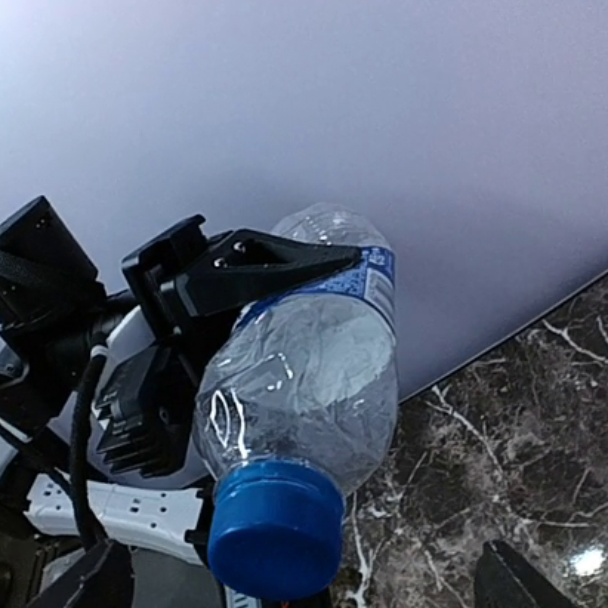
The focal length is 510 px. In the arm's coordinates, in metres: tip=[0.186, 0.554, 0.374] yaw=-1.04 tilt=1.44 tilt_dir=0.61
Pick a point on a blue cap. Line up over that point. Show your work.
Blue cap: at (274, 549)
Going straight down, the gripper lands at: (312, 578)
Error right in the image ≈ -0.005 m
Error up in the image ≈ 0.005 m
Image right, in the arm's axes = (cos(yaw), sin(yaw)) = (cos(-1.04), sin(-1.04)) = (0.506, -0.862)
Image up, in the arm's axes = (-sin(yaw), cos(yaw)) = (0.862, 0.506)
Move = error right × image right + error up × image up = -0.005 × (0.506, -0.862) + 0.005 × (0.862, 0.506) = (0.002, 0.007) m
New position = tip + move = (0.186, 0.554) + (0.002, 0.007) = (0.188, 0.561) m
Length of the move = √(0.002² + 0.007²) = 0.007 m
Lined up before moving (within 0.02 m)? 0.007 < 0.02, so yes
